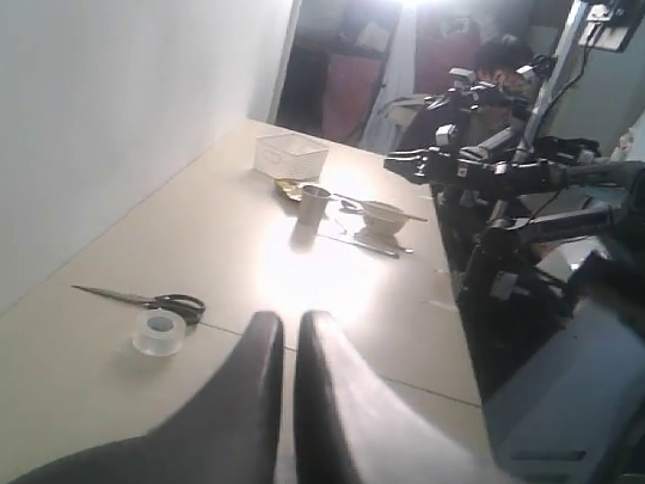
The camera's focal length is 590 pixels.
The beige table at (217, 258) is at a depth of 113 centimeters.
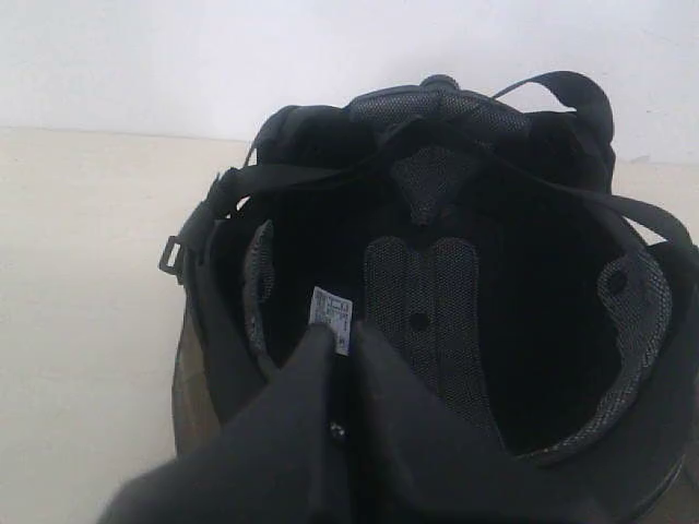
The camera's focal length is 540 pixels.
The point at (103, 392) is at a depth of 35 centimeters.
